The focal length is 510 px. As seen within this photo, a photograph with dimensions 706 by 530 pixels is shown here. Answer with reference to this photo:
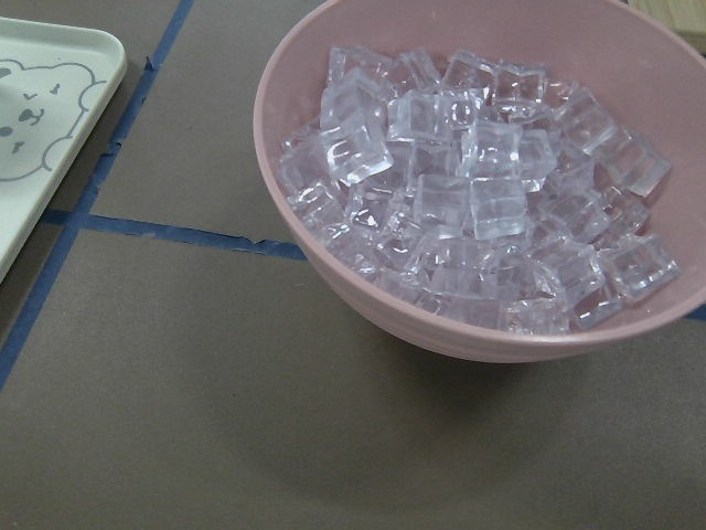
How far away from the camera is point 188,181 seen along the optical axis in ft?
1.00

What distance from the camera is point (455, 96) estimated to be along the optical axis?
250 millimetres

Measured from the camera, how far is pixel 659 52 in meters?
0.24

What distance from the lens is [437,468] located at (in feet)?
0.76

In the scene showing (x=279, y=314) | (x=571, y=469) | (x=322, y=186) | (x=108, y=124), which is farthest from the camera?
(x=108, y=124)

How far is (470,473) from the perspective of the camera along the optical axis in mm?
230

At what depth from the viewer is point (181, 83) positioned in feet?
1.14

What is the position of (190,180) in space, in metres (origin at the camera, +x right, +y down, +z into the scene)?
(-0.097, -0.052, 0.306)

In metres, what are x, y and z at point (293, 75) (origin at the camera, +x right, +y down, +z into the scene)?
(-0.027, -0.087, 0.232)

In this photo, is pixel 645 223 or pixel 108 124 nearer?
pixel 645 223

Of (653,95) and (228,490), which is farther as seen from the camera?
(653,95)

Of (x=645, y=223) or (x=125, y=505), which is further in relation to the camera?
(x=645, y=223)

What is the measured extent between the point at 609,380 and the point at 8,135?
375 mm

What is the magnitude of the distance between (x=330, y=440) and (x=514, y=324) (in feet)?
0.33

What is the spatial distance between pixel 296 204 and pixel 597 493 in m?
0.18

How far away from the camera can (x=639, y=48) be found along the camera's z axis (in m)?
0.25

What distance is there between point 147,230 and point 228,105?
10.4cm

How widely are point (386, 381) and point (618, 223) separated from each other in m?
0.13

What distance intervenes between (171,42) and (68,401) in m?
0.26

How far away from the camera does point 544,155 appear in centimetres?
24.1

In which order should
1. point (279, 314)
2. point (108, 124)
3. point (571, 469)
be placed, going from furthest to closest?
point (108, 124) > point (279, 314) > point (571, 469)

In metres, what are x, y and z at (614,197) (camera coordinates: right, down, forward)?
(0.127, -0.034, 0.248)

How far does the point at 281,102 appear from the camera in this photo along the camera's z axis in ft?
0.74
